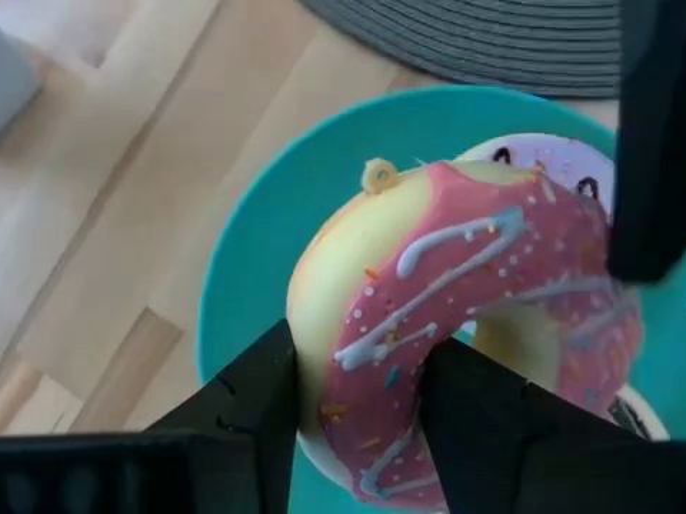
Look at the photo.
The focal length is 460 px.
| forward end effector travel left to the light-blue plate at pixel 422,123 (cm) | 10.3 |
| the light-blue plate at pixel 422,123 left-right relation to gripper | right |
| gap fingertips the pink sprinkled donut at pixel 463,242 (cm) | 3.9 |
| wrist frame vert delta from the gripper axis to the light-blue plate at pixel 422,123 (cm; count down as positive) | -4.5 |
